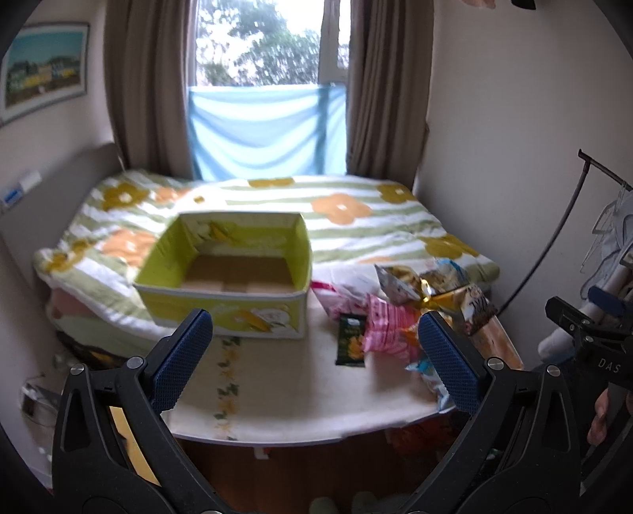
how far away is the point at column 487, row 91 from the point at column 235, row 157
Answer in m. 1.611
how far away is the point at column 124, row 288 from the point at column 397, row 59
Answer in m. 1.815
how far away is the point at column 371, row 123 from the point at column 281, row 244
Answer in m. 1.179
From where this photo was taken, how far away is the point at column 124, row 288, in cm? 64.9
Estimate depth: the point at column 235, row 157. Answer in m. 1.591
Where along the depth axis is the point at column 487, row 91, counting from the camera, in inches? 30.3
